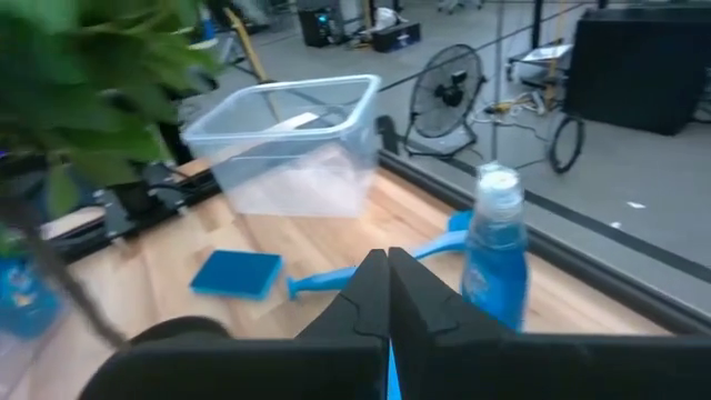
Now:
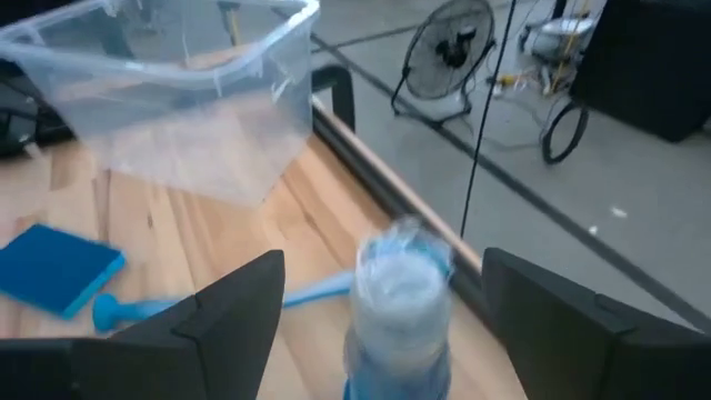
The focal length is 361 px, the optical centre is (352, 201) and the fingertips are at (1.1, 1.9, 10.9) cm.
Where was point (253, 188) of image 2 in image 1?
[352, 205]
